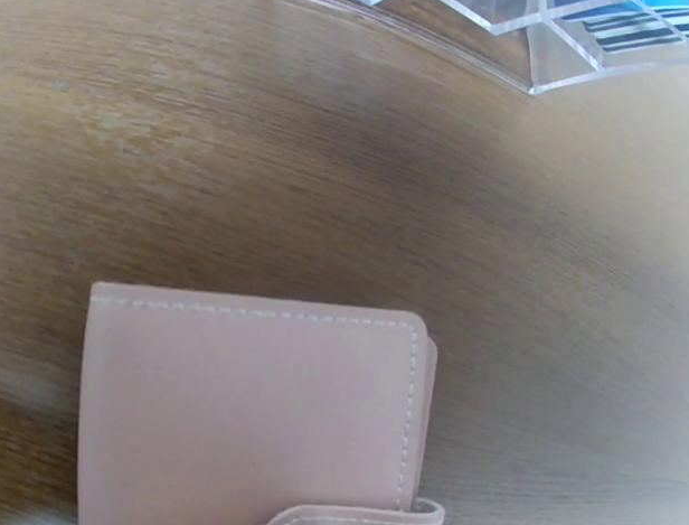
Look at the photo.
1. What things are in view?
A pink wallet-like case with a strap, a clear plastic holder with something blue and striped by it, and a wooden surface.
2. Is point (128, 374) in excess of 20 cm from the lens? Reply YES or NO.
NO.
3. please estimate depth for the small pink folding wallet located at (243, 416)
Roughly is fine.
8 cm.
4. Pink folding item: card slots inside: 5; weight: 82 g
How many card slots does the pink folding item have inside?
5 card slots
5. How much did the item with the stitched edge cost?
Can't tell from the photo.
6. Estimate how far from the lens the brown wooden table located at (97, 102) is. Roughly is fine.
10 cm.
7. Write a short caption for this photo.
A pale pink stitched wallet lies on a wood-grain table near a clear plastic organizer.
